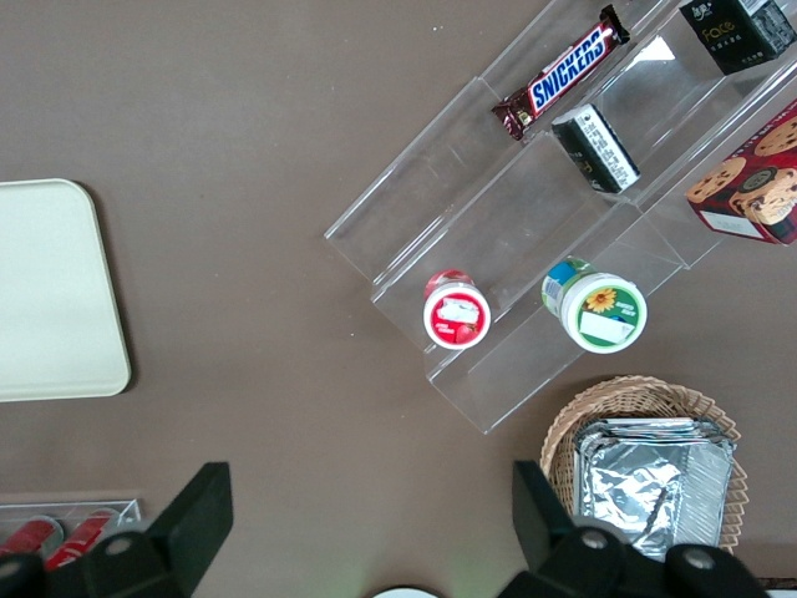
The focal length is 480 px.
In Hebrew reading order, which of the red-lidded bottle at pixel (455,310) or the green gum at pixel (595,307) would be read first?
Options: the green gum | the red-lidded bottle
the green gum
Suppose the red-lidded bottle at pixel (455,310) was accidentally set down in the green gum at pixel (595,307)'s spot. To return it, should it go right or left in this view?
Options: left | right
left
